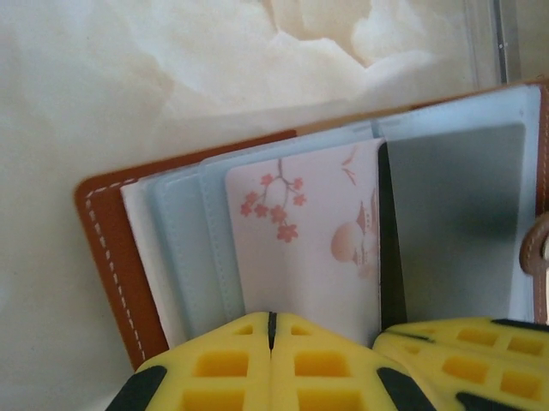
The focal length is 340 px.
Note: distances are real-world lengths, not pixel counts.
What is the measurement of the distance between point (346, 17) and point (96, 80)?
0.250ft

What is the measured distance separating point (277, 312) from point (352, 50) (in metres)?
0.085

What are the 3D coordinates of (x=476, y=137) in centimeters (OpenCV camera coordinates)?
(7.4, -2.5, 12.0)

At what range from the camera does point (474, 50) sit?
137 mm

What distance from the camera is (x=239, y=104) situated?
9.2cm

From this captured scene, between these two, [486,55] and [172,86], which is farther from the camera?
[486,55]

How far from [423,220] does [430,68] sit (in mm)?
58

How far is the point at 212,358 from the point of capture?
0.233 ft

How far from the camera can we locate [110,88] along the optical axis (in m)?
0.076

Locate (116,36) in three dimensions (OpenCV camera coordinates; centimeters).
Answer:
(-3.5, -3.9, 7.6)

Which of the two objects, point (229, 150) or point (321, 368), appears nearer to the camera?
point (321, 368)

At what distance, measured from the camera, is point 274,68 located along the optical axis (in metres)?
0.095

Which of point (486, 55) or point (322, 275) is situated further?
point (486, 55)

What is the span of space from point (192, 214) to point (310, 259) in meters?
0.037

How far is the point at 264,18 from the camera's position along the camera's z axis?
0.092 metres

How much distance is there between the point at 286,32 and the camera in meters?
0.096

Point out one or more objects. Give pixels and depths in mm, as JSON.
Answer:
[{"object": "open card holder", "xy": [108, 248], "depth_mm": 74}]

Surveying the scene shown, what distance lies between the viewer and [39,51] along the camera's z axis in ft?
0.227
